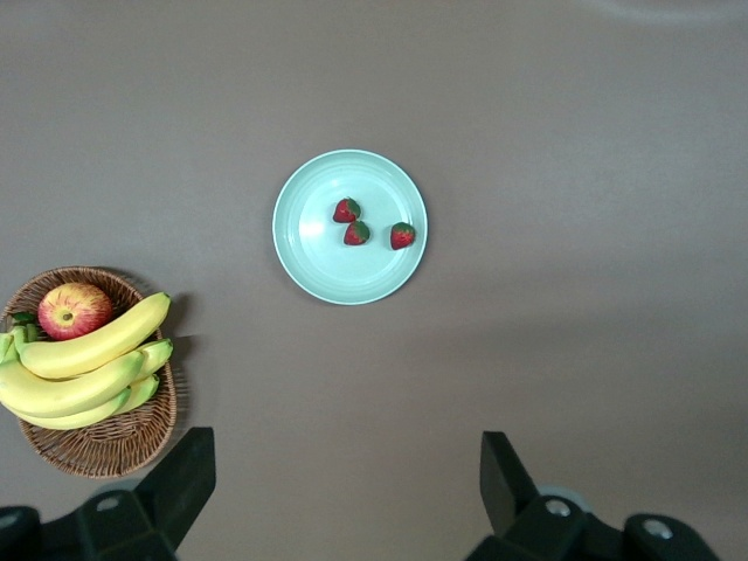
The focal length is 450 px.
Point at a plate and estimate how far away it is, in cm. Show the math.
Location: (317, 250)
Edge pixels: (272, 227), (428, 227)
Size in the image = 428 - 272 = 156 px
True size ≈ 20.1 cm
Distance from the camera = focal length × true size / size in the image = 450 × 20.1 / 156 = 58.0 cm
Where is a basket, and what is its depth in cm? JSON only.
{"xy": [112, 436], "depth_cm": 60.6}
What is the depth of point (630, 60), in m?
0.608
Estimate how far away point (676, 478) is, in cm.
65.5
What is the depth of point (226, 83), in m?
0.585
